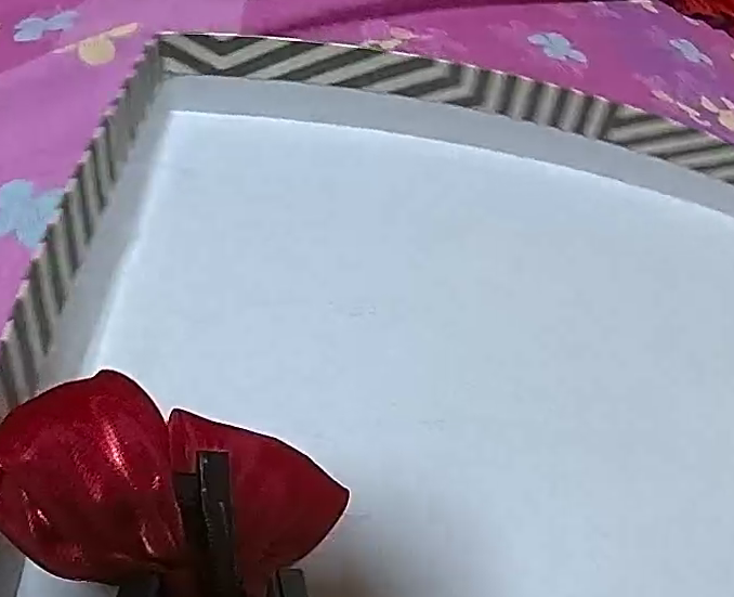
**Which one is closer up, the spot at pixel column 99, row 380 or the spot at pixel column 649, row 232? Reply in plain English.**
The nearer one is the spot at pixel column 99, row 380.

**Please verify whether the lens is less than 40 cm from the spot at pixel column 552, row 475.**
Yes

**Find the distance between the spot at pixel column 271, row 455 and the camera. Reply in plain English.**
Roughly 11.3 cm from the viewpoint.

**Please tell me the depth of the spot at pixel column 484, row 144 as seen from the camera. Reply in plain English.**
Roughly 25.9 cm.

